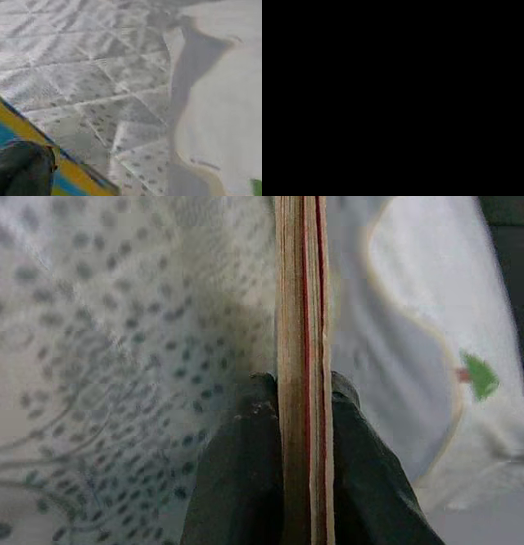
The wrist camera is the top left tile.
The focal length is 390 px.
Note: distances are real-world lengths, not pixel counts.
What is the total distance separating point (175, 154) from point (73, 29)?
44.4cm

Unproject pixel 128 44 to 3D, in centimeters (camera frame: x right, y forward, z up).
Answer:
(-0.5, 70.0, 9.3)

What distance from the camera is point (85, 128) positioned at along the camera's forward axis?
47.4 cm

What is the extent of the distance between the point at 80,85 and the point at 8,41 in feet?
0.507

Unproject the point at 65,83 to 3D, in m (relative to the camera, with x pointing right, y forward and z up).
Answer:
(-0.090, 0.550, 0.019)

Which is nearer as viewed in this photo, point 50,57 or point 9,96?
point 9,96

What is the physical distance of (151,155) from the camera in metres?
0.454

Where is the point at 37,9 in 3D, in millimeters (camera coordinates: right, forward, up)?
(-174, 761, 164)

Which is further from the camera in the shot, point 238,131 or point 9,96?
point 9,96

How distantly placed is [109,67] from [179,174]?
1.110 feet

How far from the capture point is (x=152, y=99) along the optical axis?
55.8 centimetres

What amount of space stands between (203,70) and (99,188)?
0.148 m

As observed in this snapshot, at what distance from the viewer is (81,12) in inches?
30.74

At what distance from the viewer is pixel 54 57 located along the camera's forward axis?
0.607 metres

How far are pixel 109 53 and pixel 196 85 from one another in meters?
0.314

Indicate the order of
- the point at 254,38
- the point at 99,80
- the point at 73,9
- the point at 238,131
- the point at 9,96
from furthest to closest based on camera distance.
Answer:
1. the point at 73,9
2. the point at 99,80
3. the point at 9,96
4. the point at 254,38
5. the point at 238,131

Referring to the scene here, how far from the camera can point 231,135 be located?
0.282 m

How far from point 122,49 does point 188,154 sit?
0.400 meters

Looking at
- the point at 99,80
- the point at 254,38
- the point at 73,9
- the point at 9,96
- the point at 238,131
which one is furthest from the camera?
the point at 73,9

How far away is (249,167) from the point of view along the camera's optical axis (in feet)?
0.815

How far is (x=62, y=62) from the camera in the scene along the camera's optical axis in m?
0.599

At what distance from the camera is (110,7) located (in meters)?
0.834

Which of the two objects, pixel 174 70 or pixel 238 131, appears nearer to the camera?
pixel 238 131
